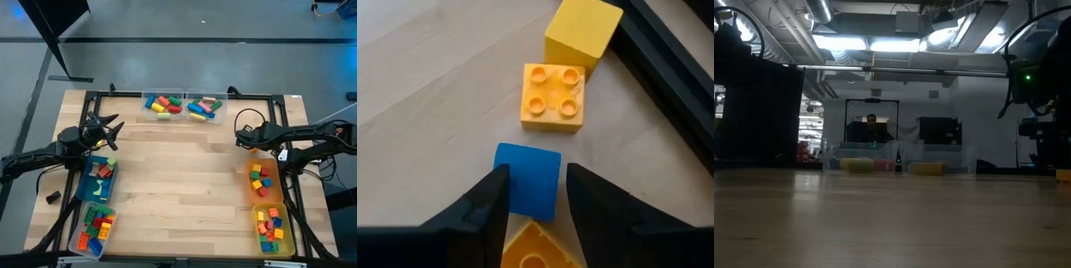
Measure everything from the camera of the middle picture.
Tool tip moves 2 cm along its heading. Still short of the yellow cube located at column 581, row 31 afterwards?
Yes.
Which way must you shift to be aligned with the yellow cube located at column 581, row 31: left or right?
right
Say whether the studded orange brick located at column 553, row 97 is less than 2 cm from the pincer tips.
No.
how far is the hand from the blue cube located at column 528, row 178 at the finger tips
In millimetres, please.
7
